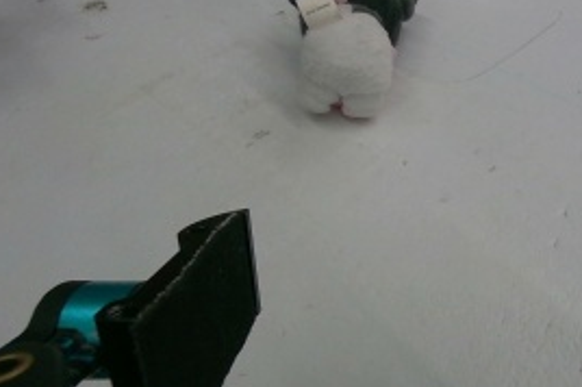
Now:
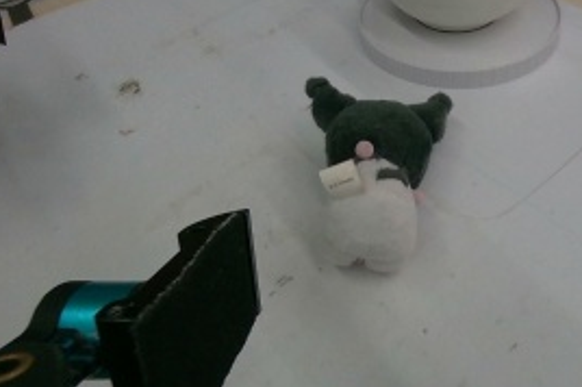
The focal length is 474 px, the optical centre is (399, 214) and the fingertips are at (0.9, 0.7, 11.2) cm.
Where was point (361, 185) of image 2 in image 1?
[338, 12]
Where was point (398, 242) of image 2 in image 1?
[374, 68]
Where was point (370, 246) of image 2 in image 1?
[347, 71]
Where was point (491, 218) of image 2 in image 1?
[463, 80]
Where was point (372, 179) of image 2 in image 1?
[348, 11]
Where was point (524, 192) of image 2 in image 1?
[492, 62]
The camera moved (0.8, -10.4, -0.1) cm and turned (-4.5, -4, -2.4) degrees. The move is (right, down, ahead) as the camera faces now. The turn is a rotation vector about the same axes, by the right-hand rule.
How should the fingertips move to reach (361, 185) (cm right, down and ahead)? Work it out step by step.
Match in image 1: (338, 12)
Lens distortion: small
Without the rotation = (338, 12) rotated by (4.5, 4, 2.4) degrees = (379, -34)
Shift in y = -34 - 185 = -219 px
Pixels from centre = -34 - 214 = -248 px
Depth = (focal length · move down - pixels from centre · move ahead) / shift = (474 · (-10.4) - (-248) · (-0.1)) / (-219) = (-4929.6 - 24.8) / (-219) = -4954.4 / (-219) = 22.6 cm
Right of the camera = (x - centre x) · depth / focal length = (361 - 399) · 22.6 / 474 = -1.8 cm
Down from the camera = (y - centre y) · depth / focal length = (185 - 214) · 22.6 / 474 = -1.4 cm
From the fingertips = (right, down, depth) - fingertips = (-1.8, -1.4, 22.6) - (0.9, 0.7, 11.2) = (-2.7, -2.1, 11.4) cm
Is that point where the fingertips would close? no
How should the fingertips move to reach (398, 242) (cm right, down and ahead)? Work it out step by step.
Match in image 1: (374, 68)
Lens distortion: small
Without the rotation = (374, 68) rotated by (4.5, 4, 2.4) degrees = (414, 26)
Shift in y = 26 - 242 = -216 px
Pixels from centre = 26 - 214 = -188 px
Depth = (focal length · move down - pixels from centre · move ahead) / shift = (474 · (-10.4) - (-188) · (-0.1)) / (-216) = (-4929.6 - 18.8) / (-216) = -4948.4 / (-216) = 22.9 cm
Right of the camera = (x - centre x) · depth / focal length = (398 - 399) · 22.9 / 474 = 0.0 cm
Down from the camera = (y - centre y) · depth / focal length = (242 - 214) · 22.9 / 474 = 1.4 cm
From the fingertips = (right, down, depth) - fingertips = (0.0, 1.4, 22.9) - (0.9, 0.7, 11.2) = (-0.9, 0.7, 11.7) cm
Is that point where the fingertips would close? no
